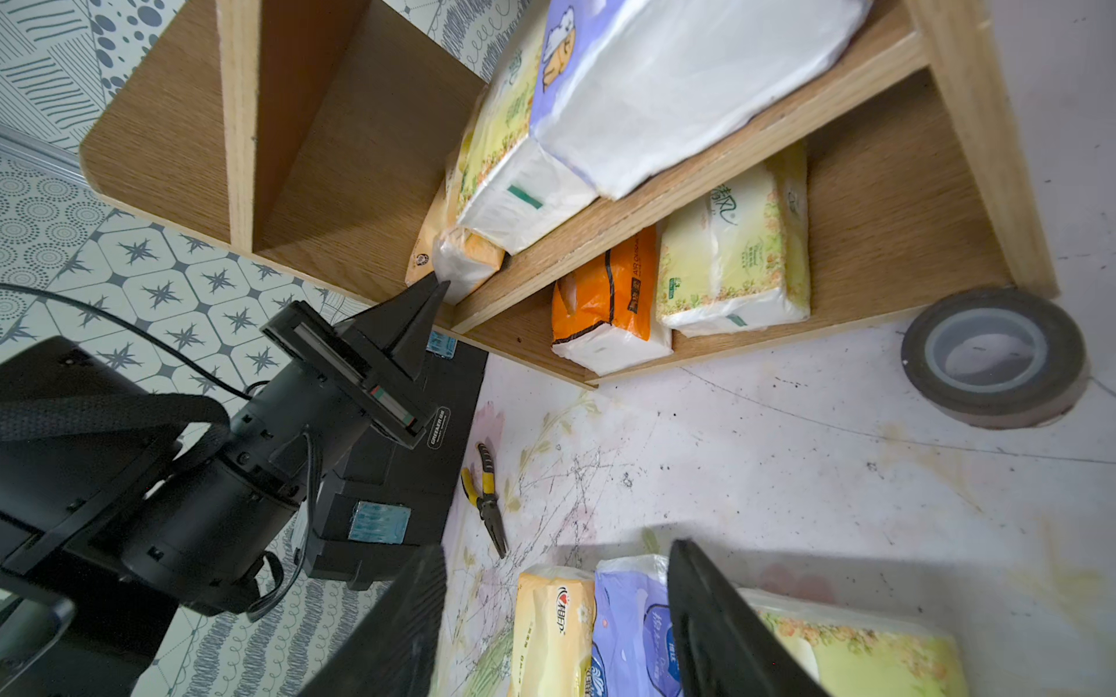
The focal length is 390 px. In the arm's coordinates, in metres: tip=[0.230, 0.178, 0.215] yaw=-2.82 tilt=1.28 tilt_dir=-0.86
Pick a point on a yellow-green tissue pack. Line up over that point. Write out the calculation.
Yellow-green tissue pack: pixel (734, 257)
Going straight down, the gripper lands at: (874, 607)
Offset right in the image ≈ 0.018 m (measured parallel to the ground, though from here the point appears left of the landing spot)
Offset up in the image ≈ 0.174 m
Image right, in the arm's axes = (cos(yaw), sin(yaw)) = (cos(-2.82), sin(-2.82)) = (-0.949, -0.316)
Image up, in the arm's axes = (-sin(yaw), cos(yaw)) = (0.316, -0.949)
Move = offset right × image right + offset up × image up = 0.018 × (-0.949, -0.316) + 0.174 × (0.316, -0.949) = (0.038, -0.171) m
Goal = tip + move = (0.230, 0.178) + (0.038, -0.171) = (0.268, 0.007) m
Distance to move = √(0.038² + (-0.171)²) = 0.175 m
Lined up before moving (within 0.02 m)? 0.175 ≥ 0.02, so no
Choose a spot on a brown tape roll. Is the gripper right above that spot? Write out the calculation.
Brown tape roll: pixel (994, 347)
Going straight down, the gripper lands at: (874, 607)
Offset right in the image ≈ 0.093 m
Offset up in the image ≈ 0.096 m
Image right, in the arm's axes = (cos(yaw), sin(yaw)) = (cos(-2.82), sin(-2.82)) = (-0.949, -0.316)
Image up, in the arm's axes = (-sin(yaw), cos(yaw)) = (0.316, -0.949)
Move = offset right × image right + offset up × image up = 0.093 × (-0.949, -0.316) + 0.096 × (0.316, -0.949) = (-0.058, -0.120) m
Goal = tip + move = (0.230, 0.178) + (-0.058, -0.120) = (0.172, 0.058) m
Distance to move = √((-0.058)² + (-0.120)²) = 0.133 m
Lined up (within 0.02 m)? 0.133 ≥ 0.02, so no
